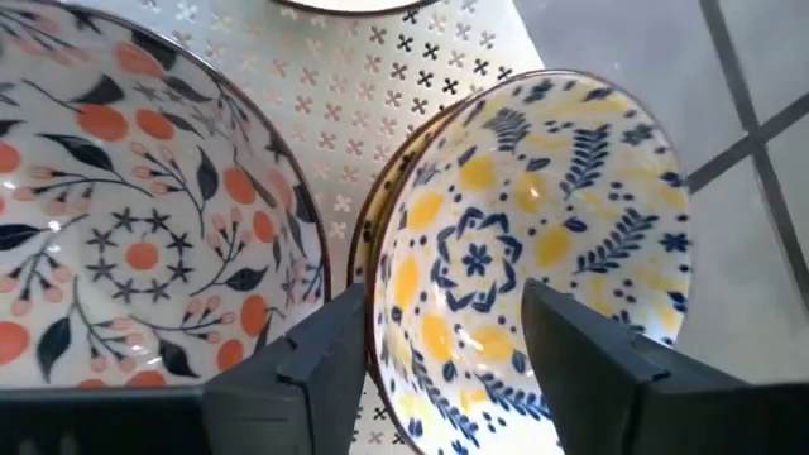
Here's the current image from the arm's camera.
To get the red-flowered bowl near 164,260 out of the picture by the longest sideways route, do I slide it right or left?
Right.
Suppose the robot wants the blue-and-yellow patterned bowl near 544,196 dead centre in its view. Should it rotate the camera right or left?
Right.
